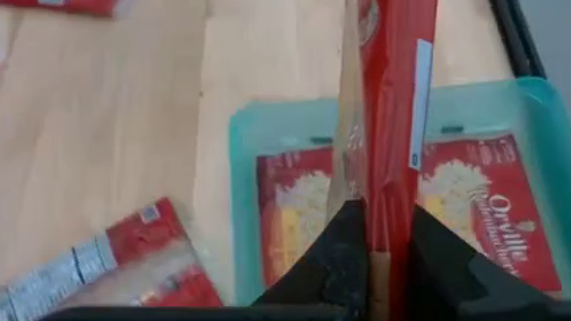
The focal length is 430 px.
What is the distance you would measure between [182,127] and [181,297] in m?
0.145

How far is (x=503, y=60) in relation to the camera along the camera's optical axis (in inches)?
15.67

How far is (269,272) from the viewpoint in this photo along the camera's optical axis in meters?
0.316

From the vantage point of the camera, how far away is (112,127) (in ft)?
1.295

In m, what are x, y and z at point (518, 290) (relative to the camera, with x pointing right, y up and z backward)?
(0.033, -0.019, -0.059)

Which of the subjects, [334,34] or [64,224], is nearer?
[64,224]

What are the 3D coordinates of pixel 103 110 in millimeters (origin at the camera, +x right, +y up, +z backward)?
(-162, 46, -403)

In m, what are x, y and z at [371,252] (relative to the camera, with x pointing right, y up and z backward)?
(0.016, -0.017, -0.082)

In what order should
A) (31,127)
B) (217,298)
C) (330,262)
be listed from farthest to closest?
(31,127) > (217,298) > (330,262)

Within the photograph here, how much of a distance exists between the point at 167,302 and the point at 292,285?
0.284 metres

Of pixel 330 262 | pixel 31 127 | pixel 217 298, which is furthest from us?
pixel 31 127

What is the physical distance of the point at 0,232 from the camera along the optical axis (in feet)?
1.183

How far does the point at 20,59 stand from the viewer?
0.434 metres

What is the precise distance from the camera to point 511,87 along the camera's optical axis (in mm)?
325

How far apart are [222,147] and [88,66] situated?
6.32 inches

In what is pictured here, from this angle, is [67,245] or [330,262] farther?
[67,245]

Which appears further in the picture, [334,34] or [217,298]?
[334,34]

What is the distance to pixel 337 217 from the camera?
9.2cm

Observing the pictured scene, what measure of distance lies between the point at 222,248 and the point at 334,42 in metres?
0.222

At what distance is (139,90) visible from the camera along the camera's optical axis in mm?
410

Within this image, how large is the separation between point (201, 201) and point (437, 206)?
18.8cm

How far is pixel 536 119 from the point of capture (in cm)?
32.7

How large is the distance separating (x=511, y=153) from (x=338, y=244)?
0.305 m
